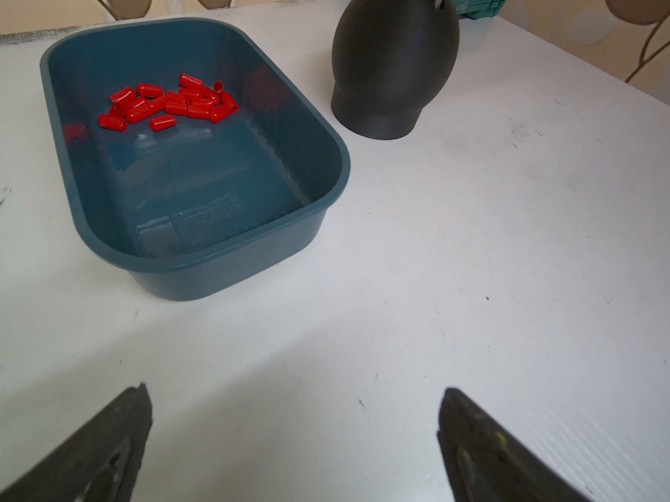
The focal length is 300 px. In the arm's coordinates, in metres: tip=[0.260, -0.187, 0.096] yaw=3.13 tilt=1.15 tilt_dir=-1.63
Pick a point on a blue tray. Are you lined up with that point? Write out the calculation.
Blue tray: at (198, 201)
Going straight down, the gripper lands at: (276, 438)
Offset right in the picture ≈ -0.071 m
Offset up in the picture ≈ 0.152 m
Picture right, in the arm's axes = (cos(yaw), sin(yaw)) = (cos(3.13), sin(3.13)) = (-1.000, 0.012)
Picture up, in the arm's axes = (-sin(yaw), cos(yaw)) = (-0.012, -1.000)
Move = offset right × picture right + offset up × picture up = -0.071 × (-1.000, 0.012) + 0.152 × (-0.012, -1.000) = (0.069, -0.153) m
New position = tip + move = (0.260, -0.187) + (0.069, -0.153) = (0.329, -0.340) m
Distance to move = √(0.069² + (-0.153)²) = 0.168 m
Lined up (within 0.02 m)? 0.168 ≥ 0.02, so no
